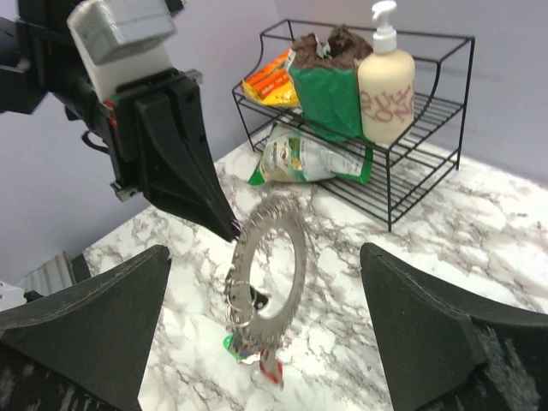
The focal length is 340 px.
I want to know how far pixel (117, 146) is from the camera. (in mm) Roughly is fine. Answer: 239 mm
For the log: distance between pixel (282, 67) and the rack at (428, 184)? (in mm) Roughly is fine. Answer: 390 mm
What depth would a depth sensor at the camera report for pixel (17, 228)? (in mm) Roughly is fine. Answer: 708 mm
